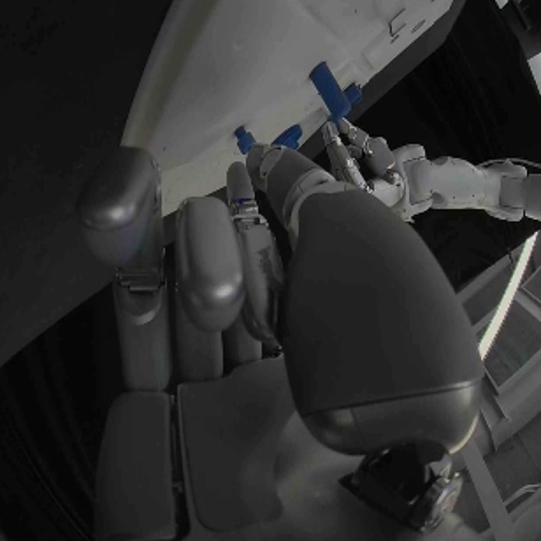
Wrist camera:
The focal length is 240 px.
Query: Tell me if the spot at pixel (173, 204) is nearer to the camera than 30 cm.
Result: Yes.
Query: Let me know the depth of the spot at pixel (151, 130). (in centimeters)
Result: Roughly 10.0 cm.
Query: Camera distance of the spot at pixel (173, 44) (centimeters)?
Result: Roughly 7.4 cm.
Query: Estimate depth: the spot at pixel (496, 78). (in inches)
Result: Roughly 29.5 in.
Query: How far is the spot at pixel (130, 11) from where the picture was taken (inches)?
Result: Roughly 2.2 in.
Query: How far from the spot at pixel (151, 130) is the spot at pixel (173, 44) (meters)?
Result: Roughly 0.037 m.
